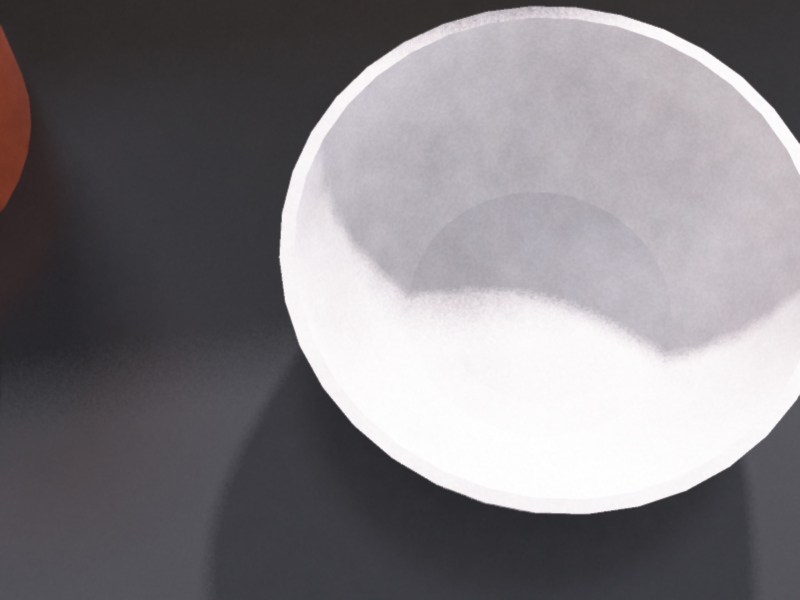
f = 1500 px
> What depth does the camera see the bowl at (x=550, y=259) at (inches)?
Around 14 in.
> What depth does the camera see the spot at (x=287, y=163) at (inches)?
Around 15 in.
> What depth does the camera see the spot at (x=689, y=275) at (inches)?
Around 14 in.
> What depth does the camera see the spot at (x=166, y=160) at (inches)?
Around 15 in.
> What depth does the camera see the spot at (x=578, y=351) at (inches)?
Around 14 in.
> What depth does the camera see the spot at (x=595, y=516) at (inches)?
Around 13 in.
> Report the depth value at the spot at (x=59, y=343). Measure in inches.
Around 14 in.
